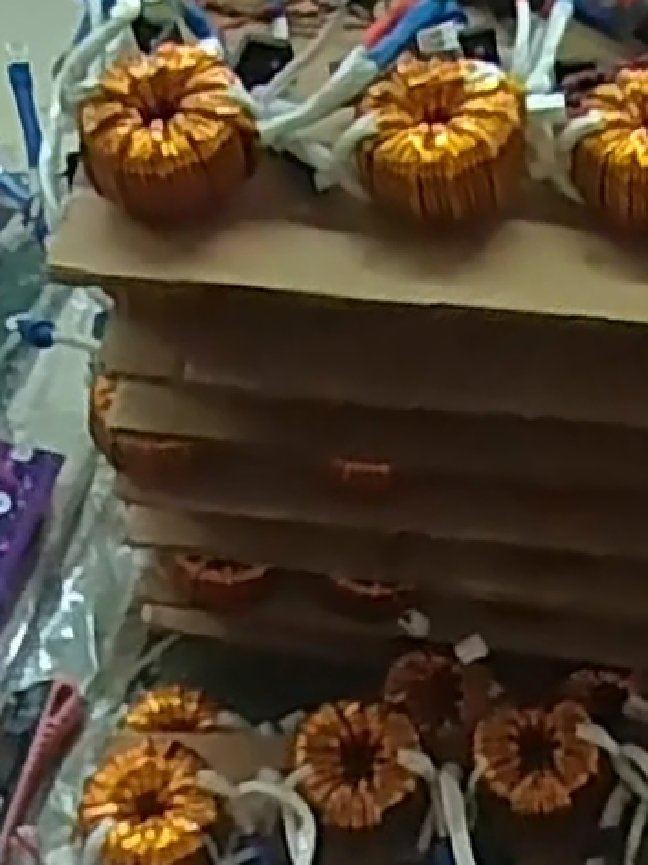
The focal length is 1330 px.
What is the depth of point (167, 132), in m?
0.465
